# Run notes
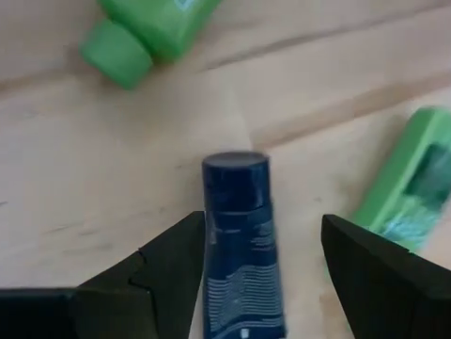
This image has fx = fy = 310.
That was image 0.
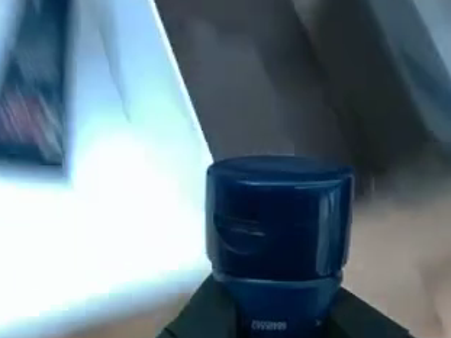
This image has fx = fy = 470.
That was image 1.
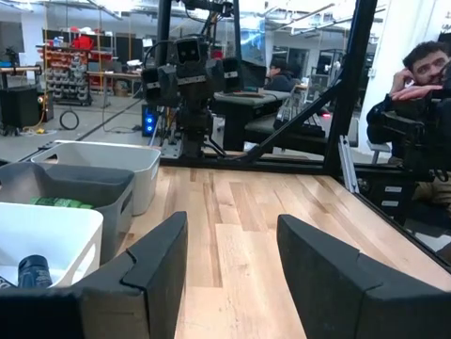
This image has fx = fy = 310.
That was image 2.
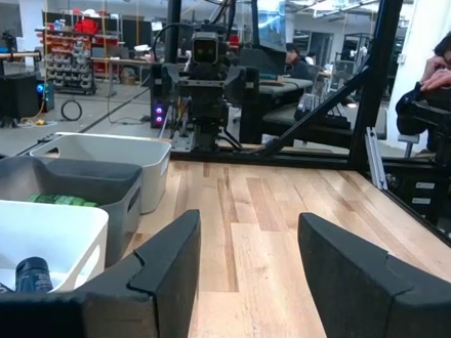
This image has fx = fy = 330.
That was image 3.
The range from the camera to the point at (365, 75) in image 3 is 0.73 metres.
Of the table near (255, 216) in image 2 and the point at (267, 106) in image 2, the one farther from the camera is the point at (267, 106) in image 2.
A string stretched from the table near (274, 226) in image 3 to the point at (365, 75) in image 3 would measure 0.43 metres.
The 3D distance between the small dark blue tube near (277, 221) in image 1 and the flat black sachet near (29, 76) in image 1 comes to 0.20 metres.
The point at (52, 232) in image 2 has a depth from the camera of 0.34 metres.
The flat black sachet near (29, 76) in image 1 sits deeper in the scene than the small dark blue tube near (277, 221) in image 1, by 0.16 metres.
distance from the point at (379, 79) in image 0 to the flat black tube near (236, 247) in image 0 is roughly 0.12 metres
